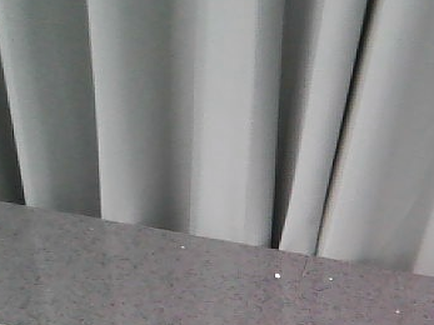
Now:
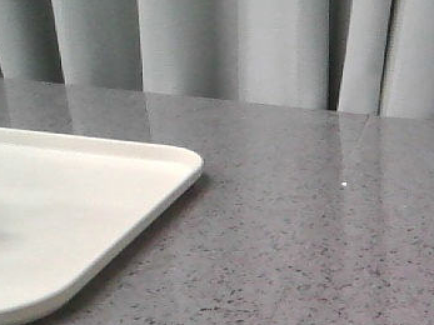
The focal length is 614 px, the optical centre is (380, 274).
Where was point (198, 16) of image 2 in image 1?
[155, 159]
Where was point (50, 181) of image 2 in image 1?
out of view
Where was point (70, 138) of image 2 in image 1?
out of view
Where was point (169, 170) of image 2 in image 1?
out of view
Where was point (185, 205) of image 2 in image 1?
out of view
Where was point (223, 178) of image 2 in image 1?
out of view
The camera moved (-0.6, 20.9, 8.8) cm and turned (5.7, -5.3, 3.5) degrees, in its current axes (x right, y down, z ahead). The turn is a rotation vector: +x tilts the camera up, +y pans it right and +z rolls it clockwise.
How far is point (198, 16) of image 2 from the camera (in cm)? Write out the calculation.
In image 1: (155, 159)
Lens distortion: small
With the camera's turn undone = (155, 159) rotated by (-5.7, 5.3, -3.5) degrees = (215, 235)
Parallax in y = 235 − 16 = 219 px
Pixels from centre = 235 − 274 = -39 px
Depth = (focal length × move down − pixels from centre × move ahead) ÷ parallax = (614 × 20.9 − (-39) × 8.8) ÷ 219 = (12832.6 − (-343.2)) ÷ 219 = 13175.8 ÷ 219 = 60.2 cm
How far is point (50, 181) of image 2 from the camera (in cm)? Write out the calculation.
In image 1: out of view, so can't triangulate
Estimated depth ≈ 39.1 cm
